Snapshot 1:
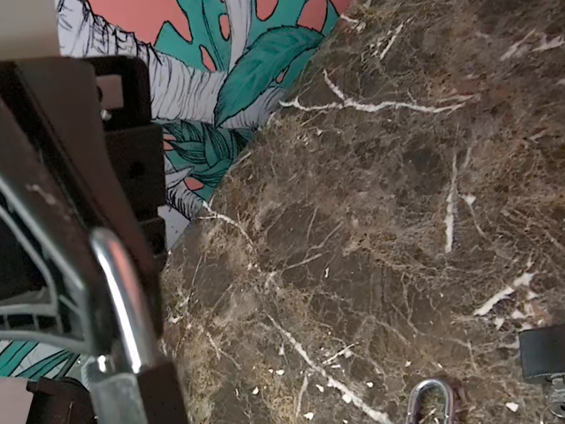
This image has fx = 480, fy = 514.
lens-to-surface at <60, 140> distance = 9.8 cm
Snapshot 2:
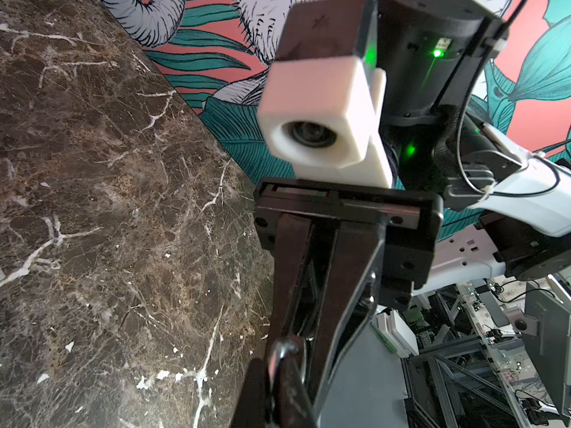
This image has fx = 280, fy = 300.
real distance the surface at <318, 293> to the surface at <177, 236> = 32.2 cm
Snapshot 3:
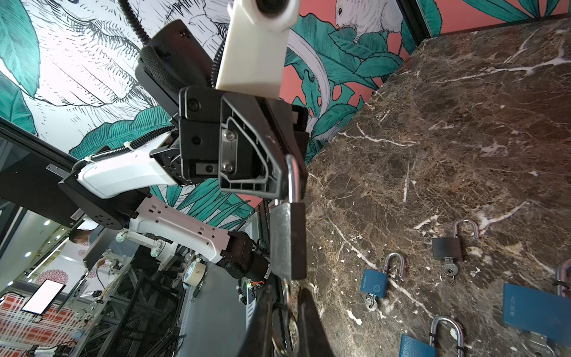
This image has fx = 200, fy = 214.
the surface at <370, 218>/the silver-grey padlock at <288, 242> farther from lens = the surface at <370, 218>
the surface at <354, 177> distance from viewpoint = 50.3 cm
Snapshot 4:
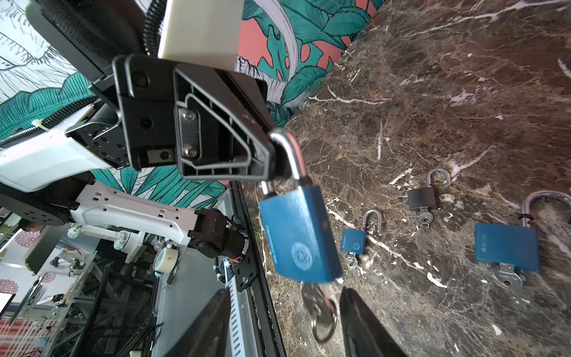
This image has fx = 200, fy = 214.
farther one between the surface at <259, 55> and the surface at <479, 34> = the surface at <259, 55>
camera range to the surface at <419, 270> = 25.7 cm
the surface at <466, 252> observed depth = 23.3 cm
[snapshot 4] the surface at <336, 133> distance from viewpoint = 47.7 cm
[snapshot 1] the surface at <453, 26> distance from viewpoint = 52.6 cm
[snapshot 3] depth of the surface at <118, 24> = 50.4 cm
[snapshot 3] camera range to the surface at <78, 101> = 56.9 cm
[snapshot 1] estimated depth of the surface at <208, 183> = 75.4 cm
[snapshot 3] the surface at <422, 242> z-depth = 31.4 cm
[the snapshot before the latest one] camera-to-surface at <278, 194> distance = 9.1 cm
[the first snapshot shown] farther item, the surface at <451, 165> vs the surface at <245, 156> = the surface at <245, 156>
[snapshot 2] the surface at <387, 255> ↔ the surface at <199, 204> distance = 38.2 cm
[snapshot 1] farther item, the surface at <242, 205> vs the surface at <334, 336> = the surface at <242, 205>
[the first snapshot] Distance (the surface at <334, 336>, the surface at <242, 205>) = 25.0 cm
